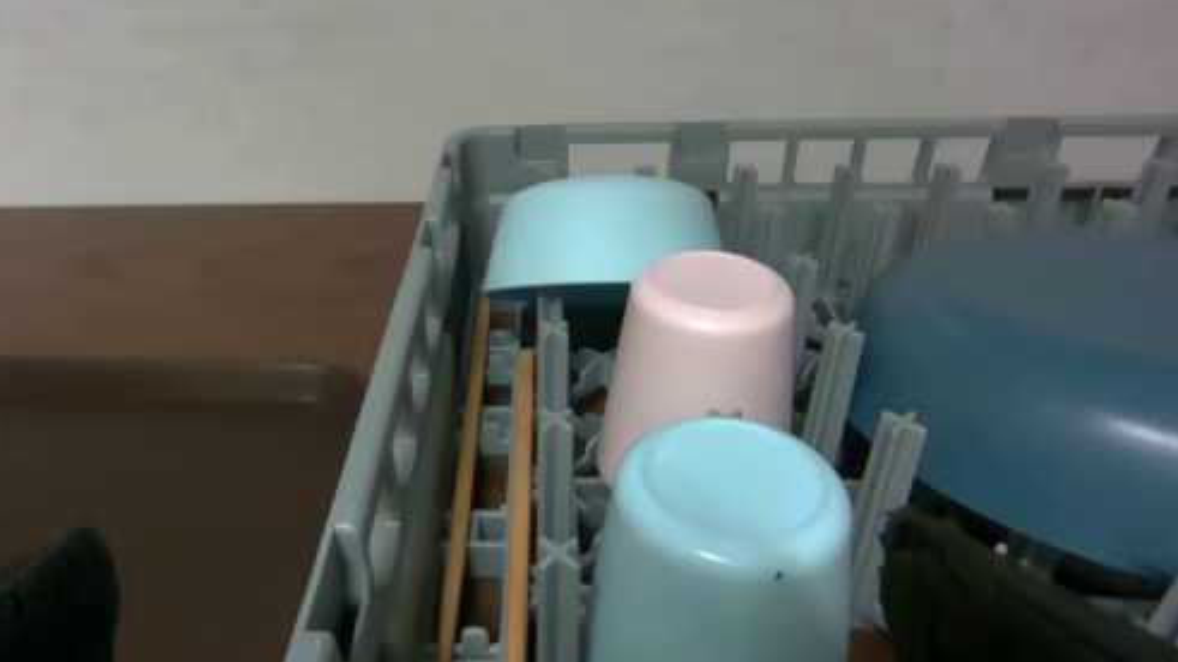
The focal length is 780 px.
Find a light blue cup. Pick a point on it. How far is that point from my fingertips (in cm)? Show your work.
Where the fingertips would meet: pixel (480, 589), depth ≈ 9.5 cm
Light blue cup: pixel (720, 598), depth ≈ 17.5 cm
Forward = object depth − fingertip depth = 17.5 − 9.5 = 8.0 cm
Right of the fingertips ≈ 5.4 cm
Down from the fingertips ≈ 3.2 cm
Distance = √(forward² + right² + down²) = √(8.0² + 5.4² + 3.2²) = 10.2 cm
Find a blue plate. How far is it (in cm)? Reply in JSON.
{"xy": [1061, 344], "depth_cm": 25.1}
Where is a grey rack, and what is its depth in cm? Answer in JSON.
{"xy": [833, 231], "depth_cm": 44.1}
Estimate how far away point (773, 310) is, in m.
0.263
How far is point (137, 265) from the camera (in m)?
0.556
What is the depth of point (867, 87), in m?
0.553
